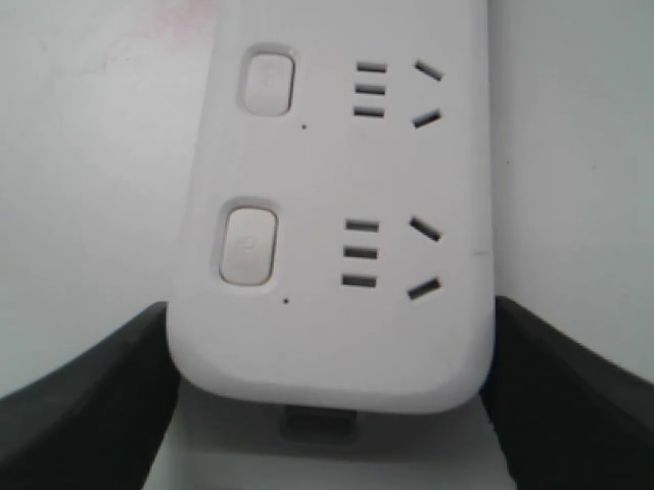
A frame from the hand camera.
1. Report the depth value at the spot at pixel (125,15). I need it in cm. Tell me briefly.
Estimated at 16.0 centimeters.
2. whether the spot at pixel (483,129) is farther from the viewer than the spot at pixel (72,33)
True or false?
false
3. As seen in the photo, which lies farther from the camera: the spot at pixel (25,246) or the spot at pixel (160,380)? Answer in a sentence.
That would be the spot at pixel (25,246).
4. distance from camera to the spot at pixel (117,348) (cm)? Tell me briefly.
Maybe 9.1 centimeters.
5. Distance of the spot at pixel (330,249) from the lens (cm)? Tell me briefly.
Maybe 10.0 centimeters.
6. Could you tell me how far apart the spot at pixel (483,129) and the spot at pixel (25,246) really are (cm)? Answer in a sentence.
The distance is about 12.1 centimeters.
